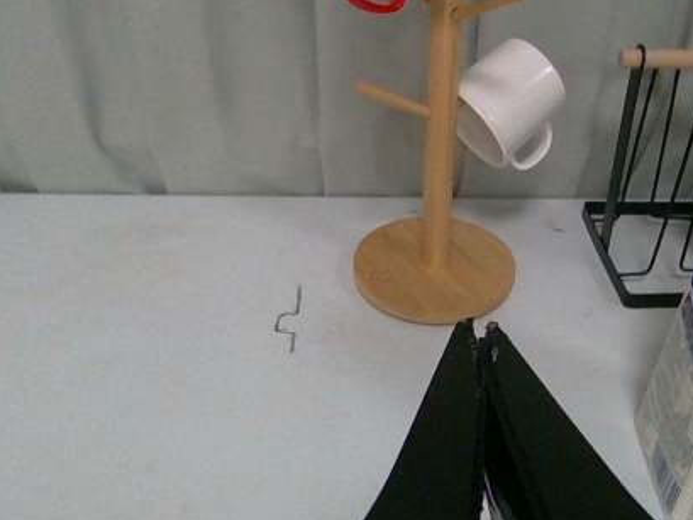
Tell me if the cup @ <510, 90> would slide into a 10 cm opening without touching the sides.
[a] Yes
[b] No
=> [a] Yes
